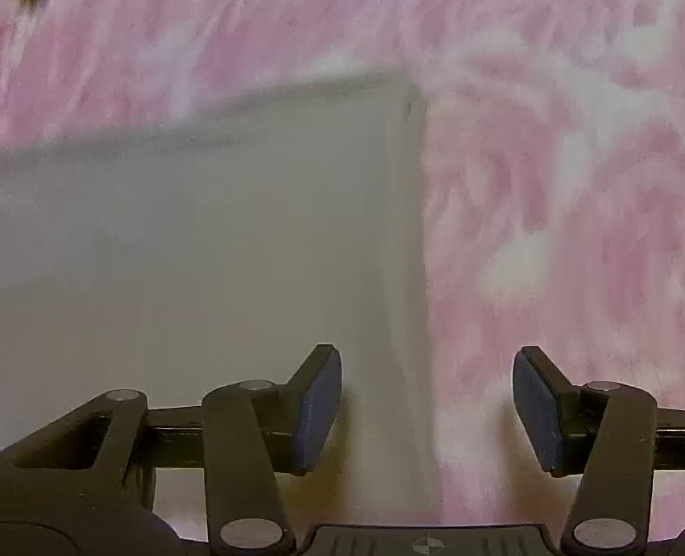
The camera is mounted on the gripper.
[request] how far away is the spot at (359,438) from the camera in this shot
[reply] Roughly 20.2 centimeters.
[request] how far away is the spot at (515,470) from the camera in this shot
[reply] Roughly 18.1 centimeters.
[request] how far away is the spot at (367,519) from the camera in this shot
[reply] Roughly 19.0 centimeters.
